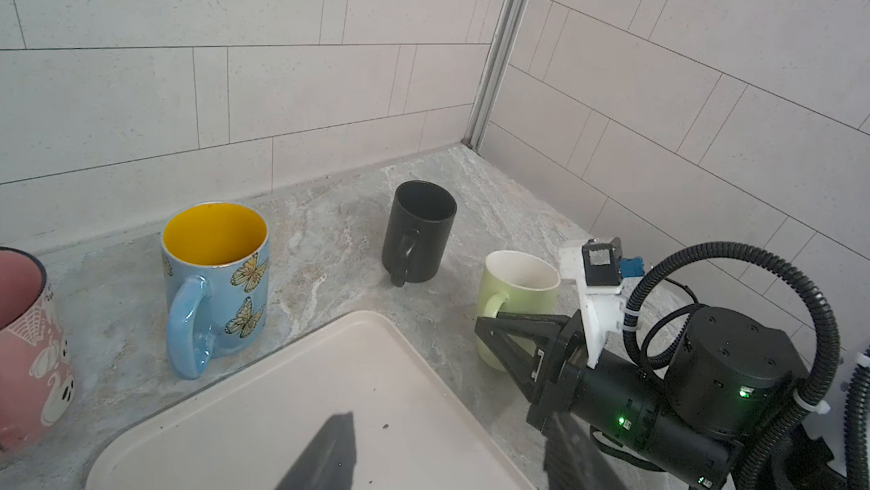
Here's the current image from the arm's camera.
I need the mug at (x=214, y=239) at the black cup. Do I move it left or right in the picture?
right

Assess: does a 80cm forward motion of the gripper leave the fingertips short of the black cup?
no

